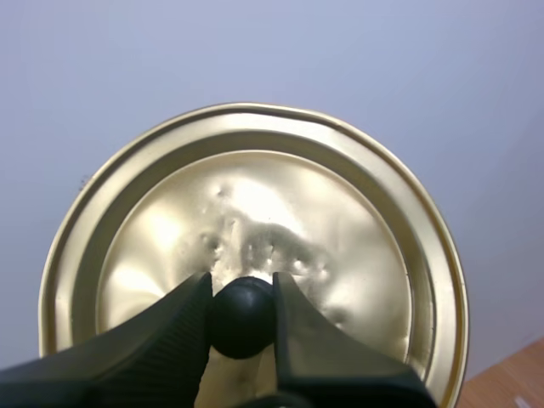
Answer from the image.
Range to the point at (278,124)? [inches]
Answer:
5.7
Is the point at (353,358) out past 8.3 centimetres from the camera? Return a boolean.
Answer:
false
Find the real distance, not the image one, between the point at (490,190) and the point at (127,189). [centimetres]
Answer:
44.7
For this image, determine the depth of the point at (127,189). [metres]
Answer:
0.147
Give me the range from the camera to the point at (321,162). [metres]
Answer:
0.151
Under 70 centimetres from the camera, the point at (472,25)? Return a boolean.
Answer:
true
